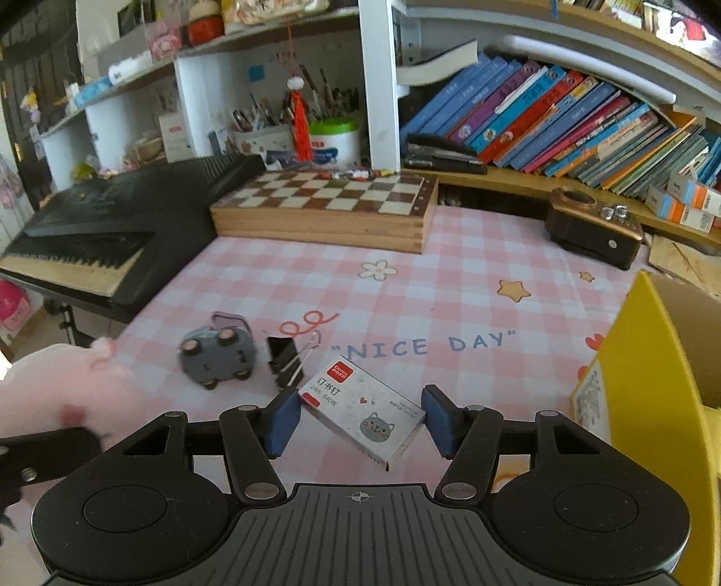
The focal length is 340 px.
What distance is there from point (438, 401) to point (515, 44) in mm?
477

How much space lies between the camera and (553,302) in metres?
0.296

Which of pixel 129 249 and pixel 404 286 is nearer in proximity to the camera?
pixel 404 286

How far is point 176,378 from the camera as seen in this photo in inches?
9.97

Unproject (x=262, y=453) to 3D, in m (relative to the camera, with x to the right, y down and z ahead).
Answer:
(-0.023, 0.032, 0.070)

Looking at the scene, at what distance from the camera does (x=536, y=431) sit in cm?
7.8

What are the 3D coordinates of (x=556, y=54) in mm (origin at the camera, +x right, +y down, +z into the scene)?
(271, -360, 306)

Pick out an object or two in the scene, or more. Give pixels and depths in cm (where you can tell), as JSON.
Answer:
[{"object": "white staple box", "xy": [365, 415], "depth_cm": 12.9}, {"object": "wooden chessboard case", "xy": [334, 208], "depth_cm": 36.5}, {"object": "black binder clip", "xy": [284, 356], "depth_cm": 22.2}, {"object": "yellow cardboard box", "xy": [649, 383]}, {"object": "grey toy car", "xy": [216, 356], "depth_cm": 23.2}]

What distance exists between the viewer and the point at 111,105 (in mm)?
613

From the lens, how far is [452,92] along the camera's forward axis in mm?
426

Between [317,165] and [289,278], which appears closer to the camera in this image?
[289,278]

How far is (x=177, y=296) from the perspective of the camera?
340 mm

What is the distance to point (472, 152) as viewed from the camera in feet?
1.503

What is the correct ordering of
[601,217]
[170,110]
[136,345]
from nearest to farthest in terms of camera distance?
[136,345] < [601,217] < [170,110]

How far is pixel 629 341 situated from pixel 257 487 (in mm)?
188

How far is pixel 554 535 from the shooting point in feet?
0.129

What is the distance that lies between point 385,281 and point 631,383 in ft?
0.799

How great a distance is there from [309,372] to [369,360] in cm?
4.8
